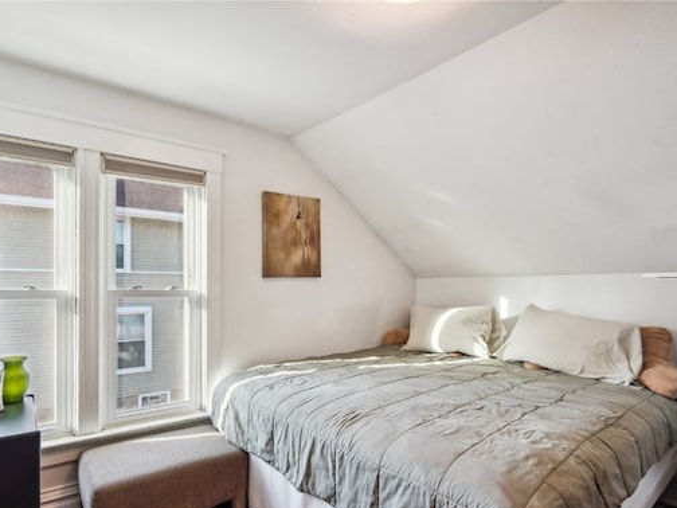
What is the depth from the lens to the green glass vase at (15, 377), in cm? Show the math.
Edges: (14, 355), (16, 404)
True span across the line of sight ≈ 21.3 cm
Span in pixels = √((16 - 14)² + (404 - 355)²) = 49 px
Focal length ≈ 400 px
Depth = focal length × true span / span in pixels = 400 × 21.3 / 49 = 173.9 cm
